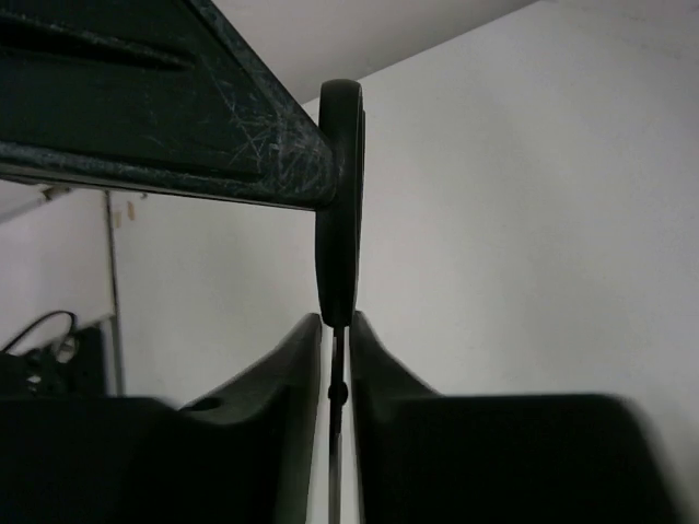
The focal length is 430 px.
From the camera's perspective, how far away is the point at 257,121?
0.081 m

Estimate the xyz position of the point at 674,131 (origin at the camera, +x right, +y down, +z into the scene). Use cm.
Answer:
(29.8, -11.9, 39.1)

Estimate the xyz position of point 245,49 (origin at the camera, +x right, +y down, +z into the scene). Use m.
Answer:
(-0.019, -0.040, 0.081)

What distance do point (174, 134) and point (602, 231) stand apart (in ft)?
1.268

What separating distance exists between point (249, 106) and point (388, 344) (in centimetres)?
31.8

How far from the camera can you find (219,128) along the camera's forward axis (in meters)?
0.079

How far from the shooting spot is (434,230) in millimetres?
410

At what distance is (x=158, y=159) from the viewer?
0.251ft

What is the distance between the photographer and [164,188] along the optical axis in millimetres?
78

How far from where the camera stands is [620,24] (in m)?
0.452

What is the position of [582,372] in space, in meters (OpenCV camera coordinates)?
(0.181, 0.086, 0.332)

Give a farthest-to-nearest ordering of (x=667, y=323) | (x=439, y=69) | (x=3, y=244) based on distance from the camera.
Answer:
(x=3, y=244)
(x=439, y=69)
(x=667, y=323)

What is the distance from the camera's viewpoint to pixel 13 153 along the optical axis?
68 millimetres

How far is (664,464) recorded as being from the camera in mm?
295

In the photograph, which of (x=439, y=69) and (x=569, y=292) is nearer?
(x=569, y=292)

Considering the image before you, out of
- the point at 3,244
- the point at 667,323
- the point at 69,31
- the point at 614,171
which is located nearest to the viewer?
the point at 69,31

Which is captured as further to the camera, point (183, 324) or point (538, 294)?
point (183, 324)

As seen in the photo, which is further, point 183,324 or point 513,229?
point 183,324

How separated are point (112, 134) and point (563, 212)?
1.280ft

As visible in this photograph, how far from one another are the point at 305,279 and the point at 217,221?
13.2 centimetres

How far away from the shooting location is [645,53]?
0.431 m

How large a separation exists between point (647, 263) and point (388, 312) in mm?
218

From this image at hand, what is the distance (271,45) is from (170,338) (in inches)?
13.24
